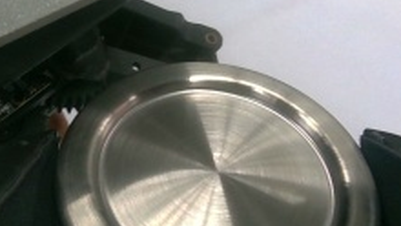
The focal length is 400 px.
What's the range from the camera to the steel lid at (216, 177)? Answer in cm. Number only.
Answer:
8.2
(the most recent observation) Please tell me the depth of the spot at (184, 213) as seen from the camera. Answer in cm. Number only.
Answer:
7.5
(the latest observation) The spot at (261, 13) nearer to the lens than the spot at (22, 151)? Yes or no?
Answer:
no
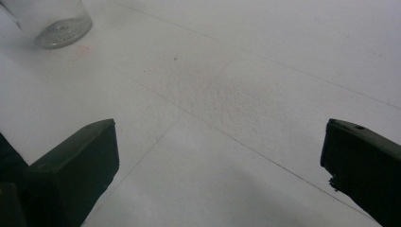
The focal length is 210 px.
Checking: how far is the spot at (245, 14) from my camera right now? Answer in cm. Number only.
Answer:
25.4
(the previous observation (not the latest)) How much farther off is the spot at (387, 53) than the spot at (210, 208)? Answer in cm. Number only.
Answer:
30.7
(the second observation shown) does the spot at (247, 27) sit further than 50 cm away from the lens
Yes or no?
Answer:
no
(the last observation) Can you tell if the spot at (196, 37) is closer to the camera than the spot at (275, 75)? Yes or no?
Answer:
no
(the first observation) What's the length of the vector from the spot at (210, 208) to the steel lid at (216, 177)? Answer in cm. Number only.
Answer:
0.7
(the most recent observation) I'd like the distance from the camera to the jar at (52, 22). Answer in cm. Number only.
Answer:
23.3
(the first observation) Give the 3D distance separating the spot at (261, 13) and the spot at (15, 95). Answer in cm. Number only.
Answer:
36.7
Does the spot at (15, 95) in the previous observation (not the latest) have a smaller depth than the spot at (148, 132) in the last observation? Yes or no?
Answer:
yes
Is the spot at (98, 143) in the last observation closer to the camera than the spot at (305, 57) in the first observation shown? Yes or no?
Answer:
yes
